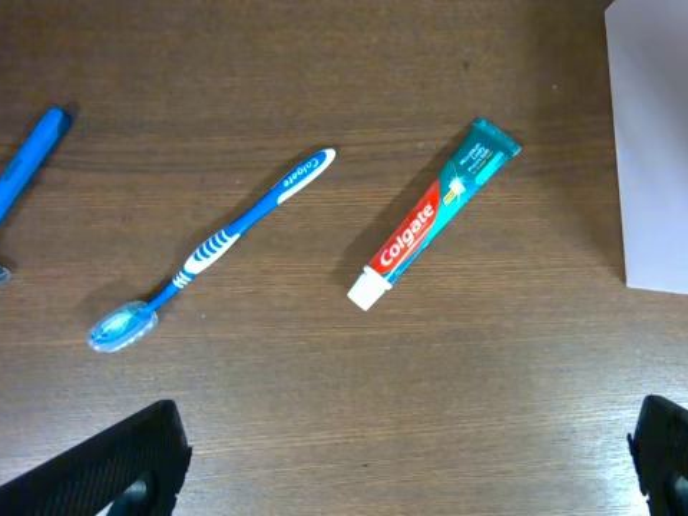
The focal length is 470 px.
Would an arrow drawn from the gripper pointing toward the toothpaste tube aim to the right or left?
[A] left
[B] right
B
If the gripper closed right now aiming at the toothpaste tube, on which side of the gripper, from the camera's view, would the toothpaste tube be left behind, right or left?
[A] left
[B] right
B
